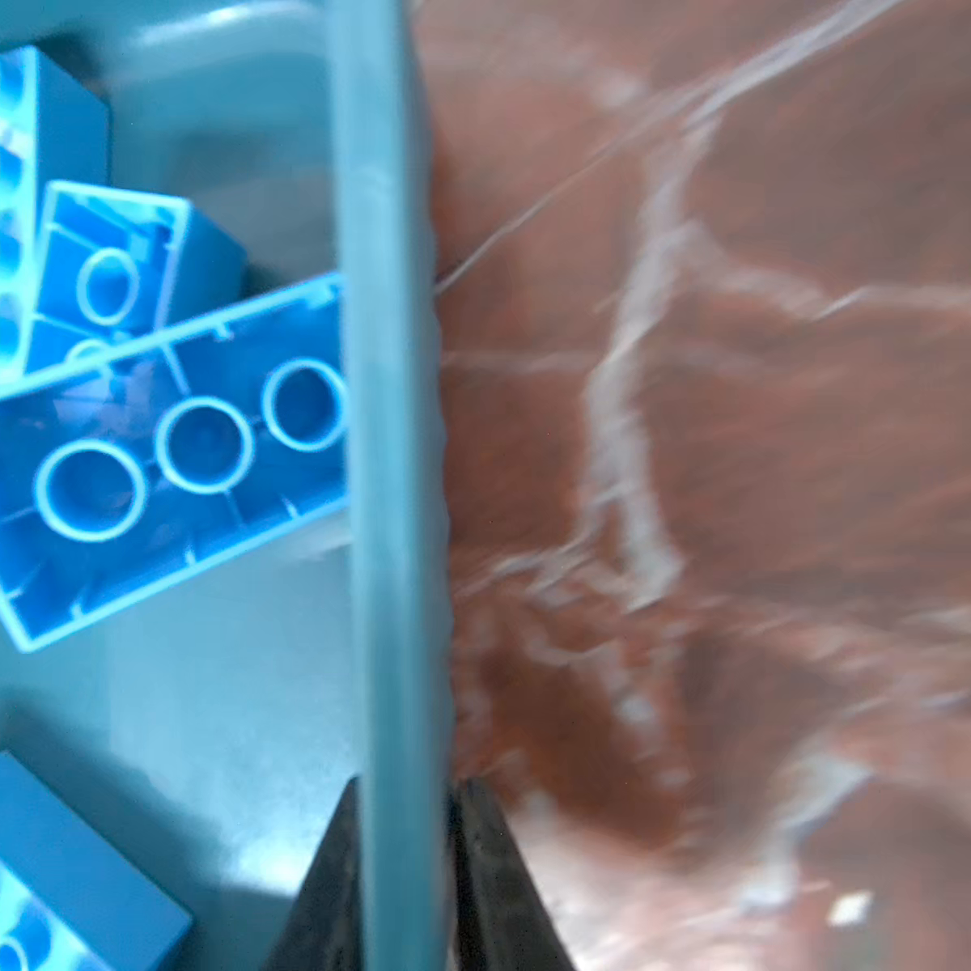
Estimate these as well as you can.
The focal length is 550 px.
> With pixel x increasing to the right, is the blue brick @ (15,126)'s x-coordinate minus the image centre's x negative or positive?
negative
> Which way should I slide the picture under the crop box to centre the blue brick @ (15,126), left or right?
right
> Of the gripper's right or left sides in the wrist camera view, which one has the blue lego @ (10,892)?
left
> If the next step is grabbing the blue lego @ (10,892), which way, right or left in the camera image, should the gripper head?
left
